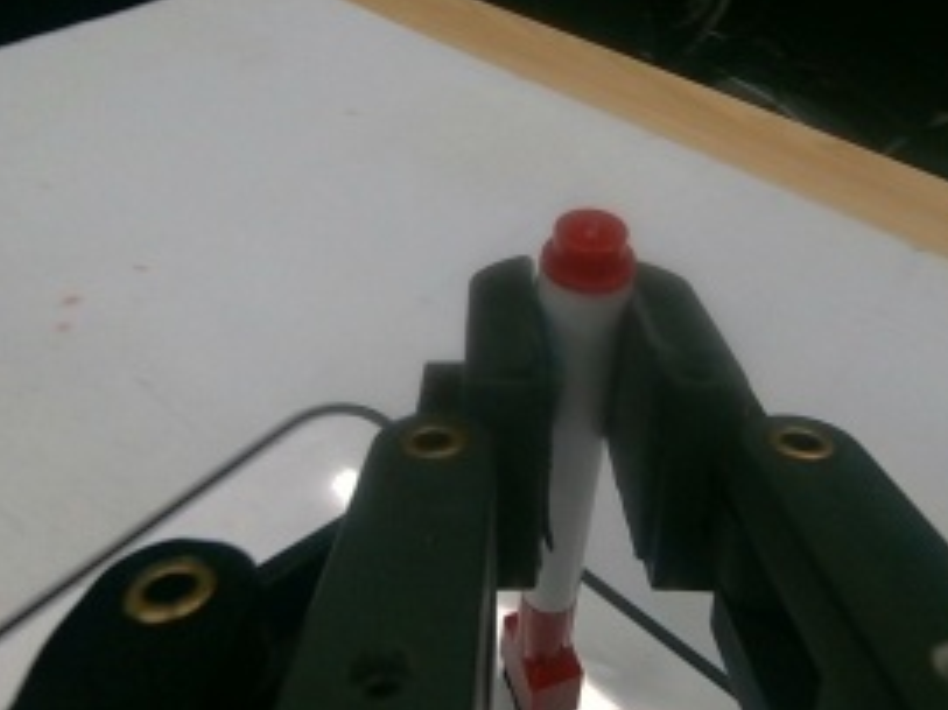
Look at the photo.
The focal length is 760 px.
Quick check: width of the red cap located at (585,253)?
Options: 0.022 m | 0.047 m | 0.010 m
0.010 m

